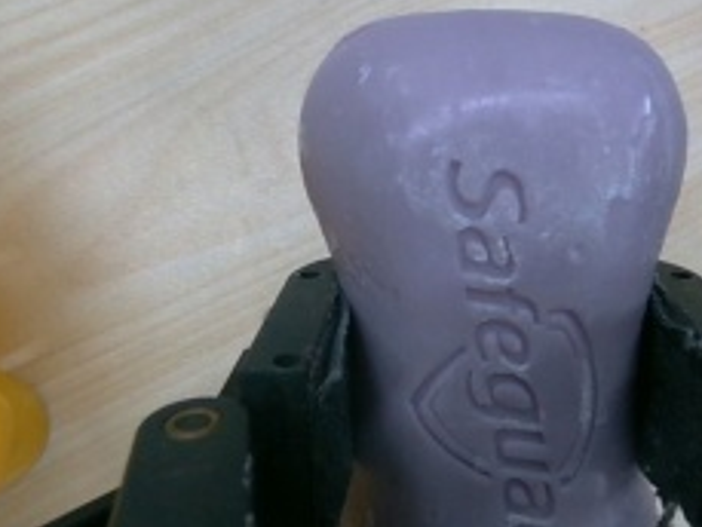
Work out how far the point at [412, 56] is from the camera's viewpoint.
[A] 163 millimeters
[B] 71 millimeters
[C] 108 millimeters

[B] 71 millimeters

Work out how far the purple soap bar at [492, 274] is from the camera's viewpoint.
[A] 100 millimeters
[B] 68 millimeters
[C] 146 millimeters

[B] 68 millimeters

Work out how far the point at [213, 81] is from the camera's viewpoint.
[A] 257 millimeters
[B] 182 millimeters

[B] 182 millimeters

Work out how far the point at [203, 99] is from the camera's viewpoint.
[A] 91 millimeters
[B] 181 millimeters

[B] 181 millimeters

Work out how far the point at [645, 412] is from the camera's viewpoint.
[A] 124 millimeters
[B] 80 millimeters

[B] 80 millimeters

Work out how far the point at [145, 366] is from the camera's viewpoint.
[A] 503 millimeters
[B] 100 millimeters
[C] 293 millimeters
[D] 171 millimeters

[D] 171 millimeters

